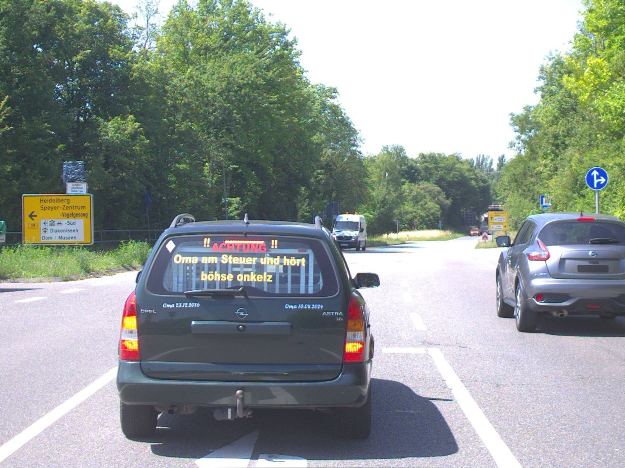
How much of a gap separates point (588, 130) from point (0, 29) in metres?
27.7

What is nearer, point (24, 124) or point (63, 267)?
point (63, 267)

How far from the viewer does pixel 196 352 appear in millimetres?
8038

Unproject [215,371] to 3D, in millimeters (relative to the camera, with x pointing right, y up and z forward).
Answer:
(-581, -820, 8053)

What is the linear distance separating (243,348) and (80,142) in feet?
191

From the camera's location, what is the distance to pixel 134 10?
75.7m

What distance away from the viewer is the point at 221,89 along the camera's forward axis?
7917 centimetres

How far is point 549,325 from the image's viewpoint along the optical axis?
16223 mm

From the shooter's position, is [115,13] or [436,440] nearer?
[436,440]

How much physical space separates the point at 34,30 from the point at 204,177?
1926cm

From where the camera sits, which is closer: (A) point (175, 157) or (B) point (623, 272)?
(B) point (623, 272)

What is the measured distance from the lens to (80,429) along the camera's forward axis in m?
9.36

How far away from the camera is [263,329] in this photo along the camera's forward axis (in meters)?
8.07

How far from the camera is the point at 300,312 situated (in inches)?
319

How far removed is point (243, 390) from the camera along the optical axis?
8.05 metres

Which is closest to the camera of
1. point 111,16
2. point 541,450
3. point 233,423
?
point 233,423

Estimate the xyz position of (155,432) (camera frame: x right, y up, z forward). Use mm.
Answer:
(-999, -1256, 8526)

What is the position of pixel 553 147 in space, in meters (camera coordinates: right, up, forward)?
(11.96, 4.28, 66.28)

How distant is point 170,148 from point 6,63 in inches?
620

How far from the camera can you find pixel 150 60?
68591 mm

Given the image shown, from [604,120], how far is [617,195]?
47.9ft

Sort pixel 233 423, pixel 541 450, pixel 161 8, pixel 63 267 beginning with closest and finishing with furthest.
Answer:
pixel 233 423 < pixel 541 450 < pixel 63 267 < pixel 161 8

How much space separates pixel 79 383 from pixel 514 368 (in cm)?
440
